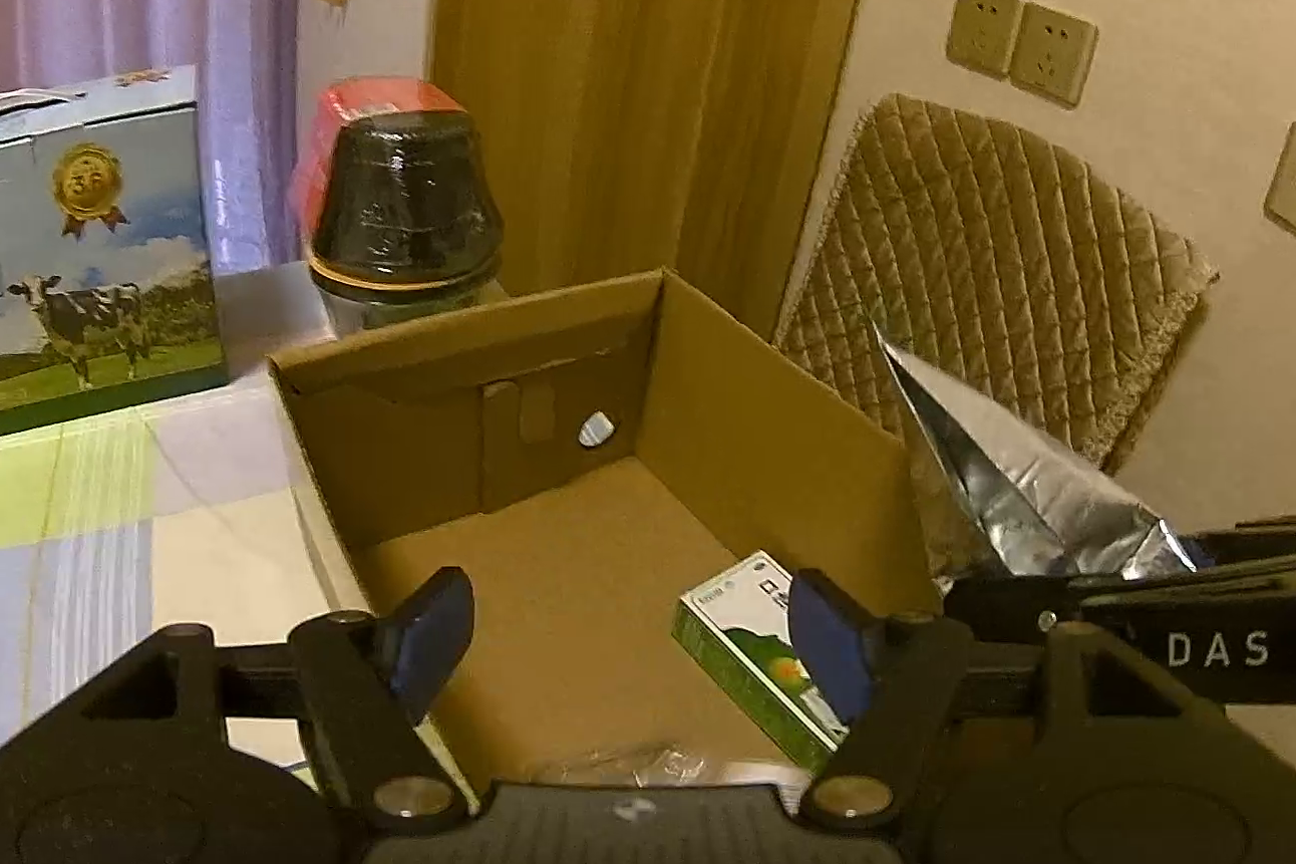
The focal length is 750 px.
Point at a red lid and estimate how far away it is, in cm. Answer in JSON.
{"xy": [384, 97], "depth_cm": 44.4}
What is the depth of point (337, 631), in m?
0.094
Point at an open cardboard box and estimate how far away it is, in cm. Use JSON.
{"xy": [749, 405], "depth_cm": 36.7}
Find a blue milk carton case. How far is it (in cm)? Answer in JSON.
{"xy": [37, 265], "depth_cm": 33.7}
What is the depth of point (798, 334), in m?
0.869
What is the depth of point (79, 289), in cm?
36.2
